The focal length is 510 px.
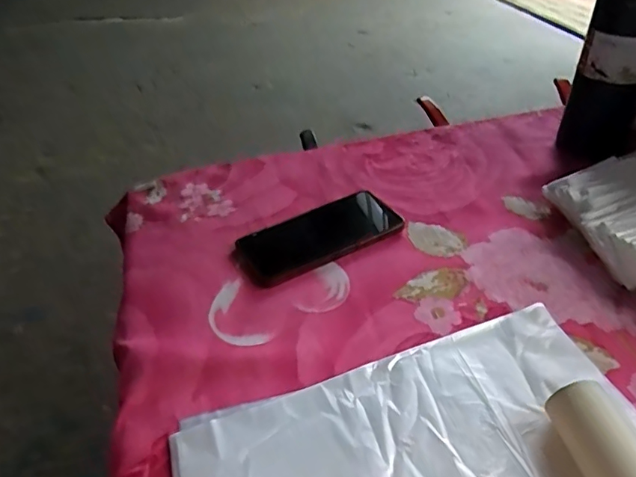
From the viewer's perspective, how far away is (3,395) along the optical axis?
101.4 centimetres

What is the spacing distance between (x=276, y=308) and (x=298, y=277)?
1.79 inches

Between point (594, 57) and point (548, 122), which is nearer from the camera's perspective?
point (594, 57)

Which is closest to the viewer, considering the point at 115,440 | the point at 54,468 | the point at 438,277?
the point at 115,440

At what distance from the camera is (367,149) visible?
0.644m

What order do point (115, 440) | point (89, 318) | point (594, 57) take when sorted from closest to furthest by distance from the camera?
point (115, 440), point (594, 57), point (89, 318)

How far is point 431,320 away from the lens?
0.434 m

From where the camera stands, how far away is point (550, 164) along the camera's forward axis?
0.615 m

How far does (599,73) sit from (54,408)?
3.605 ft

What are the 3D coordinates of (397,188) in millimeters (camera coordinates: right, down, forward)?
(91, -57, 583)

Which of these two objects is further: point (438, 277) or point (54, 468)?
point (54, 468)

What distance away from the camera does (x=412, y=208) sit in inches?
21.55

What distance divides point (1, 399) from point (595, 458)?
107.6 cm

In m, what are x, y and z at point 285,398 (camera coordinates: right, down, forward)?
(-0.024, 0.119, 0.379)

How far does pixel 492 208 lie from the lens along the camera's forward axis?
21.47 inches

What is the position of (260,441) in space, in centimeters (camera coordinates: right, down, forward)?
(-4.0, 14.0, 35.2)

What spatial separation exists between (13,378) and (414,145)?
928mm

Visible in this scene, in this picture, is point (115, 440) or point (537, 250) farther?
point (537, 250)

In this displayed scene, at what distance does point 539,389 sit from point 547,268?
139 mm

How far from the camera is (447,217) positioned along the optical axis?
0.538 meters

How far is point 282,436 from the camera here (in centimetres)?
35.5

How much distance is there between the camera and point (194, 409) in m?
0.388

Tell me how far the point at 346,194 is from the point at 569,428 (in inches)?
12.98
